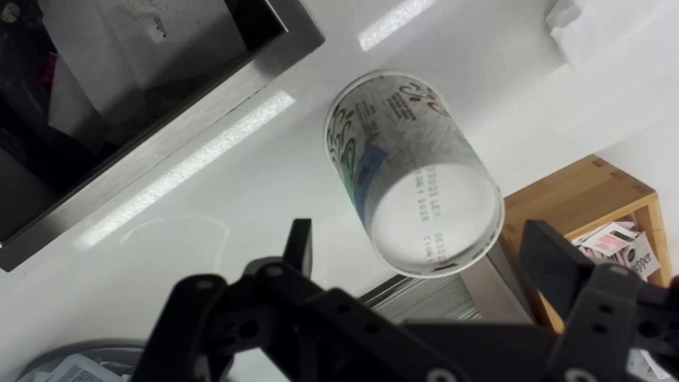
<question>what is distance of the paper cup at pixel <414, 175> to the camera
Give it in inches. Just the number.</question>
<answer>6.2</answer>
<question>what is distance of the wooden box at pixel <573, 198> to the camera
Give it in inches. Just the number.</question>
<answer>10.5</answer>
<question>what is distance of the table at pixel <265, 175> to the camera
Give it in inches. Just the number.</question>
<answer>10.9</answer>
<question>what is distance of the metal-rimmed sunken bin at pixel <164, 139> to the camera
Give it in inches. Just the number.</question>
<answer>10.0</answer>
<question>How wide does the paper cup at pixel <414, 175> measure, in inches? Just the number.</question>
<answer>2.4</answer>
